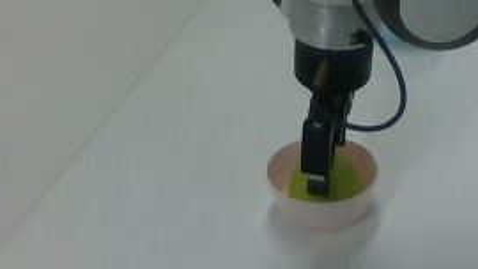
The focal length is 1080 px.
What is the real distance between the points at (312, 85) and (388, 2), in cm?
17.6
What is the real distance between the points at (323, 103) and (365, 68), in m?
0.05
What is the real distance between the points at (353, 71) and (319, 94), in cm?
3.9
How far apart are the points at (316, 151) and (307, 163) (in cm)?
2.6
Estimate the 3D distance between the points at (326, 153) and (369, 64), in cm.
9.1
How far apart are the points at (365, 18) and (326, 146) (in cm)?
12.6
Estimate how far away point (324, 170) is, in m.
1.01
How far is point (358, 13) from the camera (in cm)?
94.2
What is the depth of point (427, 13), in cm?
82.6
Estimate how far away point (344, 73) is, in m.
0.99
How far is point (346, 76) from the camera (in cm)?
99.1
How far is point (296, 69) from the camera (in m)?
1.01
